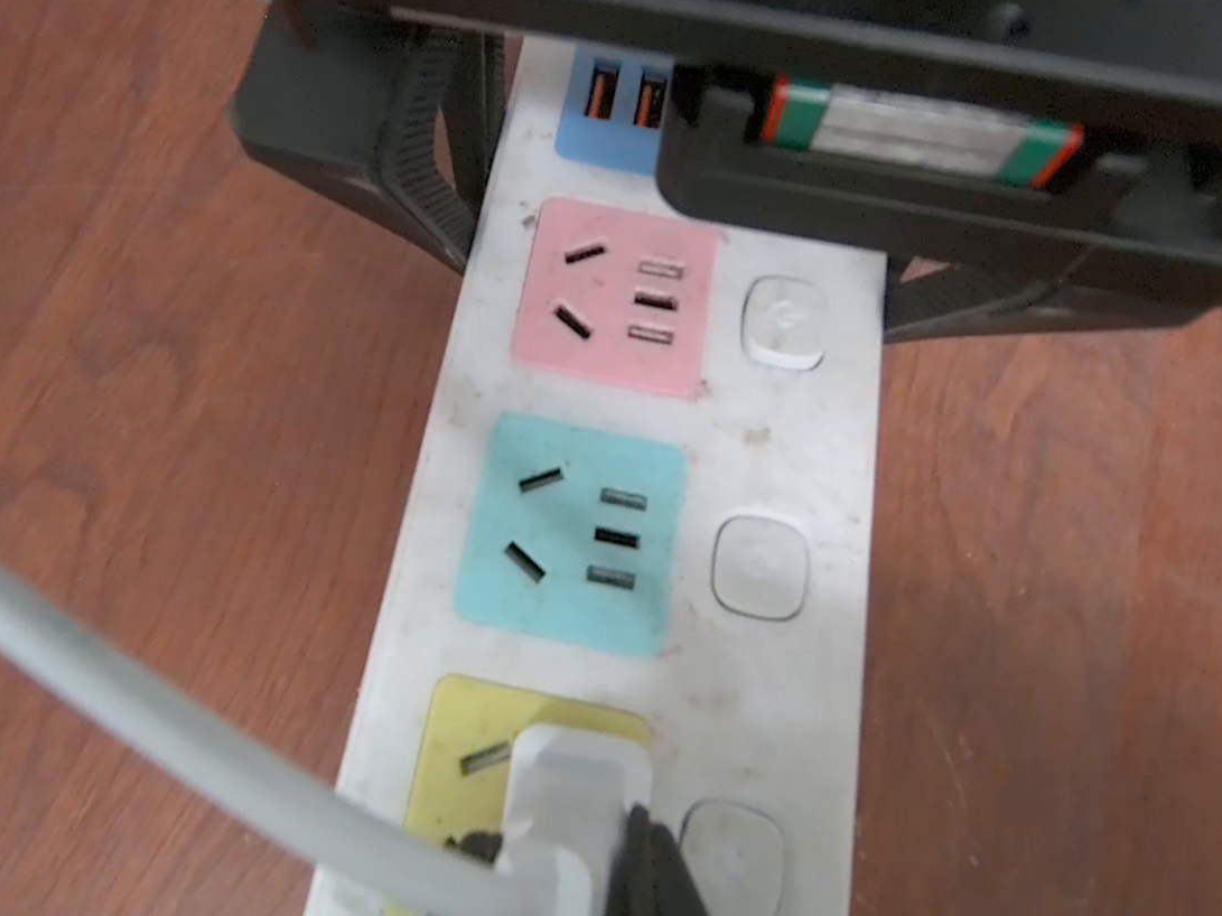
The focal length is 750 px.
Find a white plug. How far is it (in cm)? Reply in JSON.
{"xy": [579, 774], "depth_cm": 9.1}
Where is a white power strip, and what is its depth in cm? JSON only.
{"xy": [744, 694], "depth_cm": 11.3}
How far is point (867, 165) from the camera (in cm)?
8.0
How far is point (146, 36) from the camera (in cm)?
18.7
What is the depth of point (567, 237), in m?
0.14
